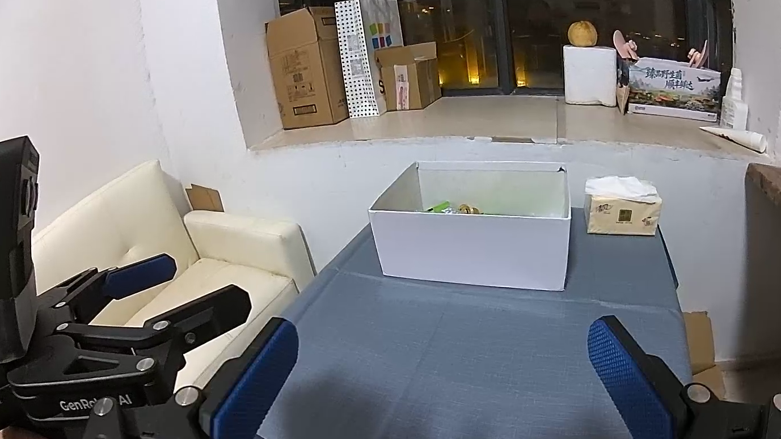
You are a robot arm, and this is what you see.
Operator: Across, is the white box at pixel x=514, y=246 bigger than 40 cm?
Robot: No.
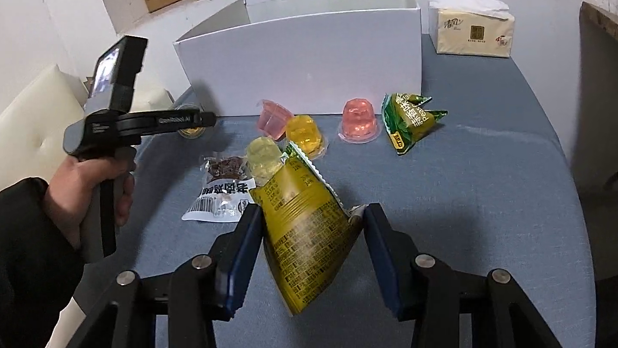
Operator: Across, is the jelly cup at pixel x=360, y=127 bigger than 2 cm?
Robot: Yes.
